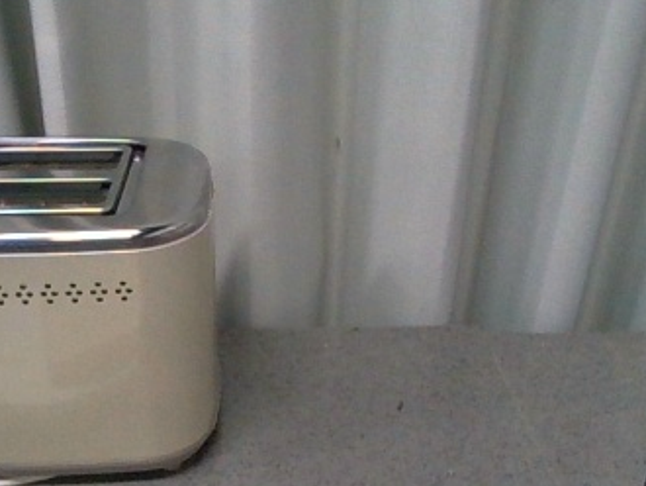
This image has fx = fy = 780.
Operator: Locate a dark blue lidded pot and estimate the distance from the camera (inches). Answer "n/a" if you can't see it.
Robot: n/a
